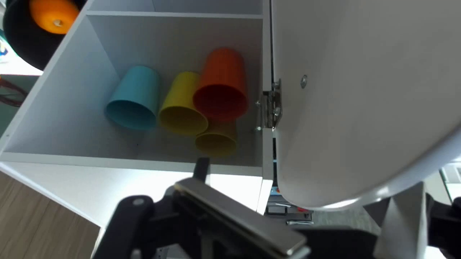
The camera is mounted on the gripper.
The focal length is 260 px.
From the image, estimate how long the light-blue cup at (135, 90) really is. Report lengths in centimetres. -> Approx. 10.3 centimetres
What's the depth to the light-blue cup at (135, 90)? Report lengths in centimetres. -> Approx. 39.4 centimetres
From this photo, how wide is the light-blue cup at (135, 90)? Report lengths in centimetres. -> Approx. 6.6 centimetres
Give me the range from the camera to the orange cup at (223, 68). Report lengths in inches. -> Approx. 14.1 inches
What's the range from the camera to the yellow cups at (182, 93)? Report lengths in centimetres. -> Approx. 39.9 centimetres
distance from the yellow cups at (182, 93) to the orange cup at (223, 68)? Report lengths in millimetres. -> Approx. 80 millimetres
